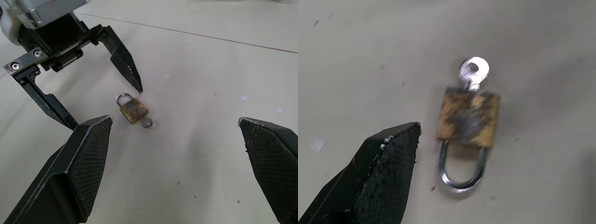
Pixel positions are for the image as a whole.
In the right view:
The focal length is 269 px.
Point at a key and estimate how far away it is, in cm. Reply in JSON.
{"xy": [474, 73], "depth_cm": 11.8}
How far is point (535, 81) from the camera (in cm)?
11.9
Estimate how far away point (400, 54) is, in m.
0.124
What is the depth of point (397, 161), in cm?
7.9
